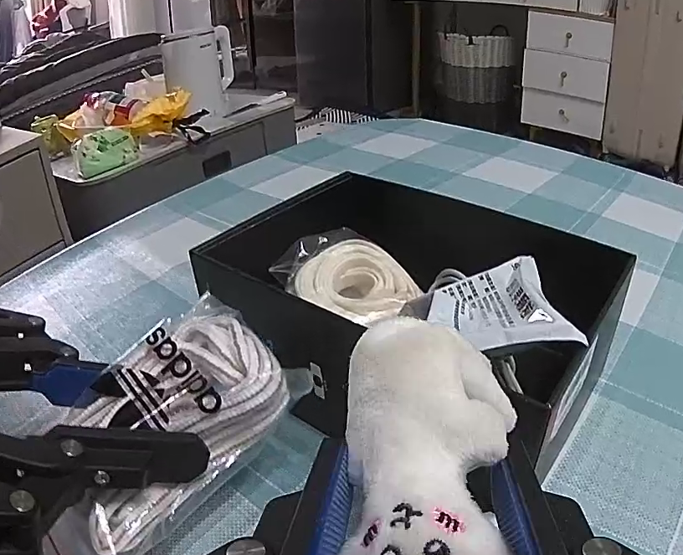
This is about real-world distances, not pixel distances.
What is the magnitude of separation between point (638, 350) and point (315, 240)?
196mm

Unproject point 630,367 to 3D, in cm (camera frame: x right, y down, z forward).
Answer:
(15.9, 4.8, 24.9)

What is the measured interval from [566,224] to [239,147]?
34.31 inches

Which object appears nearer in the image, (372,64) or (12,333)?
(12,333)

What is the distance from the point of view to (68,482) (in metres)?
0.12

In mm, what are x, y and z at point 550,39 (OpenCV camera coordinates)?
(743, -919, 1676)

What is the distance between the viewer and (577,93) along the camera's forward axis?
5.565 ft

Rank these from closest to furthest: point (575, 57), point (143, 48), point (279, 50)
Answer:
point (575, 57) → point (143, 48) → point (279, 50)

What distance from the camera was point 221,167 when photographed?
1.10 meters

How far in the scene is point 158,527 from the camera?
150 millimetres

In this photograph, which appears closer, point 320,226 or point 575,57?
point 320,226

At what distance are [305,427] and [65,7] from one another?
4.37 metres

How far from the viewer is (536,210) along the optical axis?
1.386 ft

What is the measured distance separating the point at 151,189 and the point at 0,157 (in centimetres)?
34.9

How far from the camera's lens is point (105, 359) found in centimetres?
29.0

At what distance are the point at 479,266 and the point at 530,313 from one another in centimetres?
8.7

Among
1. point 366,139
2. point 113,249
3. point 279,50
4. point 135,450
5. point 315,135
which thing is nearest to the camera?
point 135,450

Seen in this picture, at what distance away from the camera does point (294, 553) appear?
7.9 centimetres

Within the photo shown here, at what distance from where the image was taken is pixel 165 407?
6.52 inches

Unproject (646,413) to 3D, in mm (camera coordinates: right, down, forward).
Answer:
(152, 67, 219)

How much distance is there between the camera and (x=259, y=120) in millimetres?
1149

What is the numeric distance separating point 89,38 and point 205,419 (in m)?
2.42
